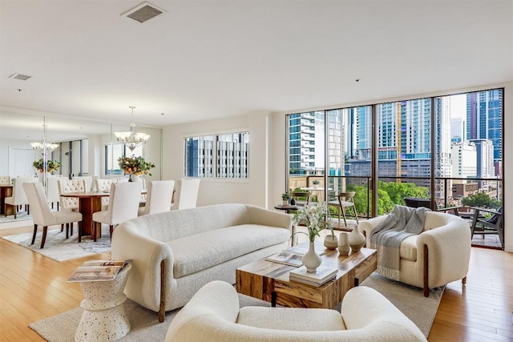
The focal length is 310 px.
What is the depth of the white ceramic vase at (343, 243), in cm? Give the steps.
Endpoints: (344, 232), (344, 255)
Physical size ≈ 21.0 cm
Size in pixels = 255 - 232 = 23 px
Distance = focal length × physical size / size in pixels = 310 × 21.0 / 23 = 283.0 cm
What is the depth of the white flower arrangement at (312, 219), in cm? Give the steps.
Endpoints: (312, 203), (312, 241)
Physical size ≈ 28.1 cm
Size in pixels = 241 - 203 = 38 px
Distance = focal length × physical size / size in pixels = 310 × 28.1 / 38 = 229.2 cm
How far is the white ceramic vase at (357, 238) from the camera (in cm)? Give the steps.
Endpoints: (356, 224), (356, 252)
Physical size ≈ 25.0 cm
Size in pixels = 252 - 224 = 28 px
Distance = focal length × physical size / size in pixels = 310 × 25.0 / 28 = 276.8 cm
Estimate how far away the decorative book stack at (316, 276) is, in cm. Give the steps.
Endpoints: (289, 275), (336, 275)
Physical size ≈ 31.8 cm
Size in pixels = 336 - 289 = 47 px
Distance = focal length × physical size / size in pixels = 310 × 31.8 / 47 = 209.7 cm
